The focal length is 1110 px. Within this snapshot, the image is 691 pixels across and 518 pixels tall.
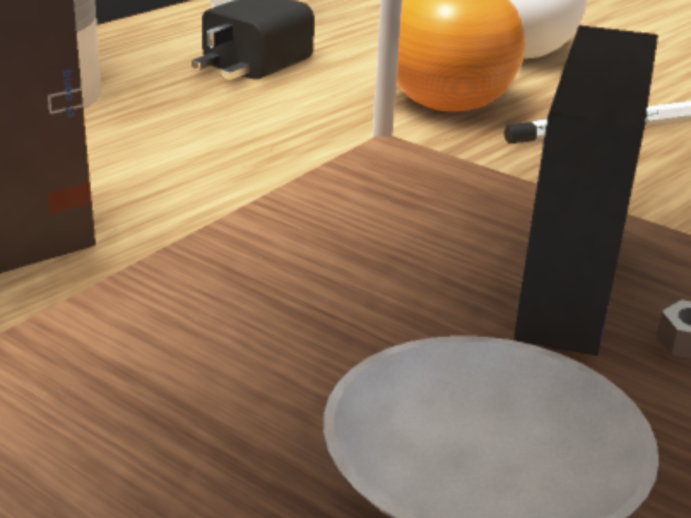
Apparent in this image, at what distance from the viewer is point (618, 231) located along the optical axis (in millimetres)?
339

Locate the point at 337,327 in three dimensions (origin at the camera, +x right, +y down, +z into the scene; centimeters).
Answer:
(-0.3, 2.3, 37.0)

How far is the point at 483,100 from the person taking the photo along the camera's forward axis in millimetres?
554

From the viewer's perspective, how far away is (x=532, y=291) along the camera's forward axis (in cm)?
35.7

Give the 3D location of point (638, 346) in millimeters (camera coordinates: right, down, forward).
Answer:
(96, 29, 368)

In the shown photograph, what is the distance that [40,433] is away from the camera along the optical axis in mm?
315

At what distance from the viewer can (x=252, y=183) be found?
19.45 inches

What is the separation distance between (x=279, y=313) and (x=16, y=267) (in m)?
0.115

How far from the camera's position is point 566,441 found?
0.317 metres

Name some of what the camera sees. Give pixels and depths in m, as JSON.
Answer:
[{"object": "box", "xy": [585, 188], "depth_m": 0.335}, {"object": "bowl", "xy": [490, 443], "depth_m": 0.315}]

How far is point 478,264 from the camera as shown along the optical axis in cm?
41.1

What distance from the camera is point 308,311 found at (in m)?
0.378
